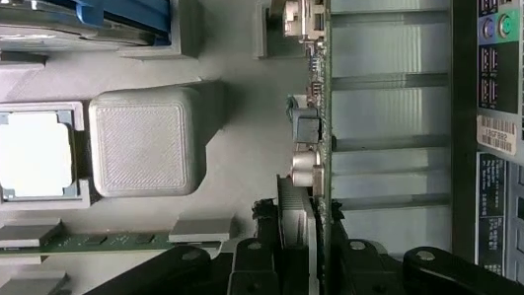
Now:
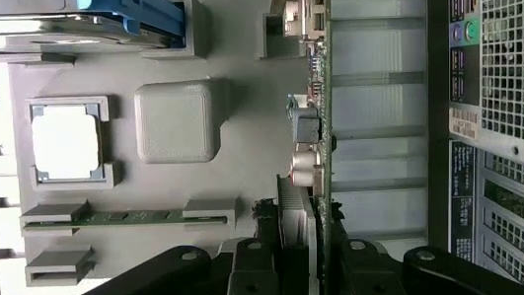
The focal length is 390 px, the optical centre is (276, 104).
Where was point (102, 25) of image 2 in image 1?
[48, 12]
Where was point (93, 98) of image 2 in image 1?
[66, 103]
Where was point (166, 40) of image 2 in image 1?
[148, 37]
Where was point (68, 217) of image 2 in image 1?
[36, 242]
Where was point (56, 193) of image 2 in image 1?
[24, 213]
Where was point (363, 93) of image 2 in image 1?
[377, 97]
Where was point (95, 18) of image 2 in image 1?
[33, 2]
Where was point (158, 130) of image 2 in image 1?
[120, 155]
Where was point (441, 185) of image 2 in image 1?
[467, 204]
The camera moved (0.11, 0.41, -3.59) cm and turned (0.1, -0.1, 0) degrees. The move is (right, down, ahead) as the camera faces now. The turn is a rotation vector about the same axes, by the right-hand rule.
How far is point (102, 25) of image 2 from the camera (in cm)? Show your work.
In image 1: (48, 12)
Lens distortion: small
With the camera's turn undone = (48, 12) rotated by (-0.1, 0.1, 0) degrees = (49, 13)
Disparity in x = 49 - 102 = -53 px
Pixels from centre = 49 - 276 = -227 px
Depth = (focal length * move right - pixels from centre * move ahead) / disparity = (390 * 0.11 - (-227) * (-3.59)) / (-53) = (42.9 - 814.93) / (-53) = -772.03 / (-53) = 14.6 cm
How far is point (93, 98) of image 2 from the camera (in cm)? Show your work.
In image 1: (66, 103)
Lens distortion: small
With the camera's turn undone = (66, 103) rotated by (-0.1, 0.1, 0) degrees = (67, 104)
Disparity in x = 67 - 93 = -26 px
Pixels from centre = 67 - 276 = -209 px
Depth = (focal length * move right - pixels from centre * move ahead) / disparity = (390 * 0.11 - (-209) * (-3.59)) / (-26) = (42.9 - 750.31) / (-26) = -707.41 / (-26) = 27.2 cm
